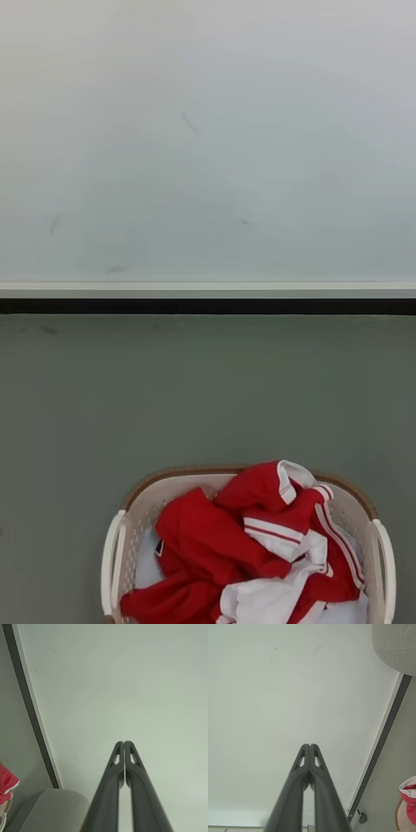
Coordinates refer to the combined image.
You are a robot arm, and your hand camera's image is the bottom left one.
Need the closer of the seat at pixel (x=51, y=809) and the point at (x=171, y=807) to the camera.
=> The seat at pixel (x=51, y=809)
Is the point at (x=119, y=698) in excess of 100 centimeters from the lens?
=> No
